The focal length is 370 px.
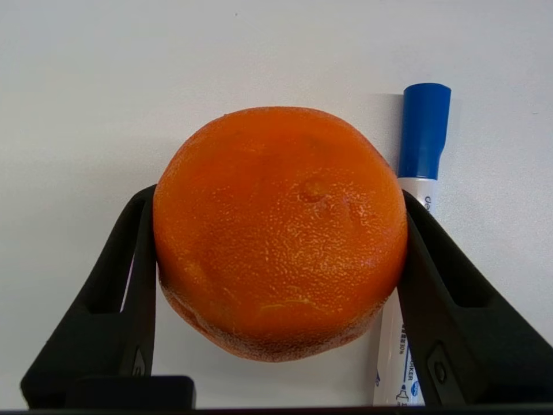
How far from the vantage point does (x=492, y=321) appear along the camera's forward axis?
78 mm

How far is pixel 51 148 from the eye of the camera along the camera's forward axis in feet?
0.58

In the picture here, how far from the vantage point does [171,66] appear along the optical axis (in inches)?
6.97

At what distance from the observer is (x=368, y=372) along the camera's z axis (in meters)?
0.17

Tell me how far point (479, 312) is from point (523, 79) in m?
0.14

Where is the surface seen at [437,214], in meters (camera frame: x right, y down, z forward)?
(0.073, 0.003, 0.174)

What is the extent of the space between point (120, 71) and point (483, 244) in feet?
0.62

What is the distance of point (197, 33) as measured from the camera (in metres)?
0.18

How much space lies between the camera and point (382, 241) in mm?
89

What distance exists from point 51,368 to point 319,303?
0.05 meters

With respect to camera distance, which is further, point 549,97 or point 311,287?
point 549,97

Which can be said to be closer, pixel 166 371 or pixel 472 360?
pixel 472 360

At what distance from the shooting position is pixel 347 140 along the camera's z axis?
96 millimetres

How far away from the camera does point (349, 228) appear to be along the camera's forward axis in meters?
0.09

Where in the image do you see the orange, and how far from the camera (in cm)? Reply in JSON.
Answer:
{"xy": [279, 233], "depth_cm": 8.2}

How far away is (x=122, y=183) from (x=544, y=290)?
0.20 m

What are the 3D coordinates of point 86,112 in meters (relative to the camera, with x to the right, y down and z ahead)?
(-0.094, -0.047, 0.176)
